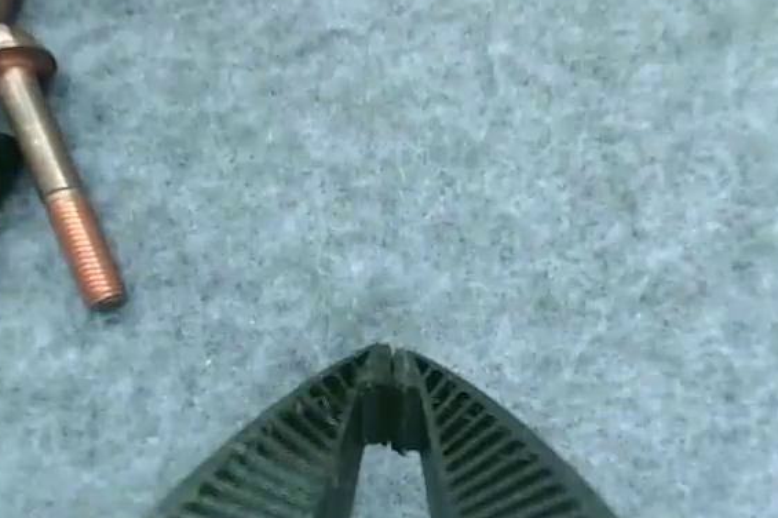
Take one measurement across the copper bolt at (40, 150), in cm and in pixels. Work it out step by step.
True size: about 7.2 cm
Endpoints: (2, 25), (87, 305)
Size in the image = sqrt((87 - 2)^2 + (305 - 25)^2) = 293 px
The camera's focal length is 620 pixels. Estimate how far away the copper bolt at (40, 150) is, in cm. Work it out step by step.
Depth = focal length * true size / size in the image = 620 * 7.2 / 293 = 15.2 cm
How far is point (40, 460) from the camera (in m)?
0.15
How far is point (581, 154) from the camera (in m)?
0.14
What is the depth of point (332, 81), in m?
0.15
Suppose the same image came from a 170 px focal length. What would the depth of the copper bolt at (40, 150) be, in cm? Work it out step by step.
Depth = focal length * true size / size in the image = 170 * 7.2 / 293 = 4.2 cm
